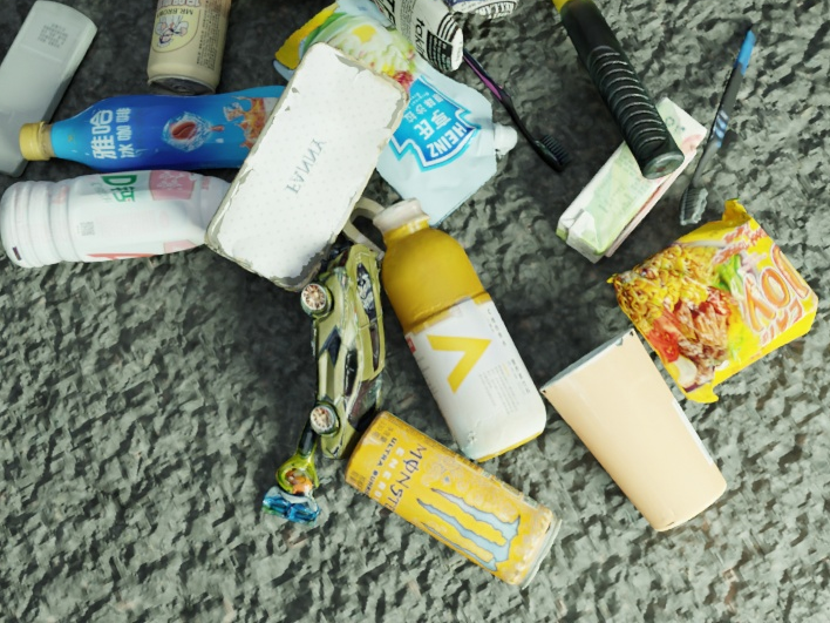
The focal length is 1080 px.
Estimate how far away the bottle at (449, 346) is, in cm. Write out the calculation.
Edges: (391, 205), (514, 449)
Real size ≈ 19.5 cm
Size in the image = √((514 − 391)² + (449 − 205)²) = 273 px
Distance = focal length × real size ÷ size in the image = 1080 × 19.5 ÷ 273 = 77.1 cm
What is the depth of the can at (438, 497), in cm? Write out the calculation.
Edges: (356, 441), (545, 556)
Real size ≈ 15.4 cm
Size in the image = √((545 − 356)² + (556 − 441)²) = 221 px
Distance = focal length × real size ÷ size in the image = 1080 × 15.4 ÷ 221 = 75.3 cm
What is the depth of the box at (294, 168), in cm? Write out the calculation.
Edges: (365, 66), (248, 271)
Real size ≈ 17.0 cm
Size in the image = √((365 − 248)² + (271 − 66)²) = 236 px
Distance = focal length × real size ÷ size in the image = 1080 × 17.0 ÷ 236 = 77.8 cm
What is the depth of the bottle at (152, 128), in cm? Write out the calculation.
Edges: (20, 141), (264, 126)
Real size ≈ 19.3 cm
Size in the image = √((264 − 20)² + (141 − 126)²) = 244 px
Distance = focal length × real size ÷ size in the image = 1080 × 19.3 ÷ 244 = 85.4 cm
